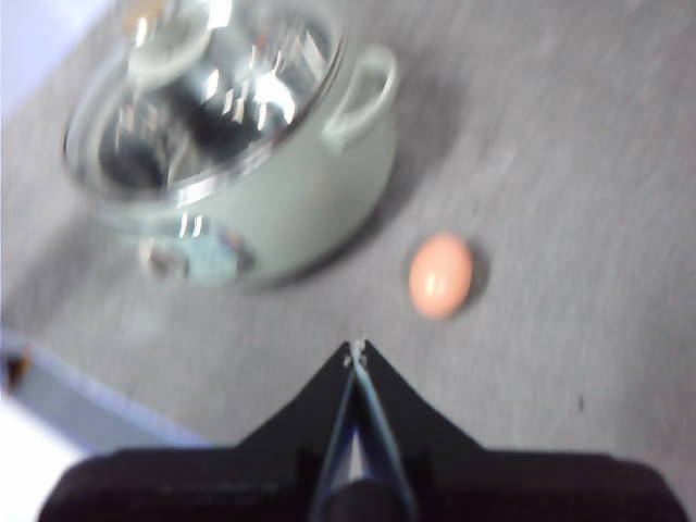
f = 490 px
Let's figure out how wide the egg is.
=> 4.5 cm
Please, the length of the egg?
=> 6.3 cm
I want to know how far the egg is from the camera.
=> 33.2 cm
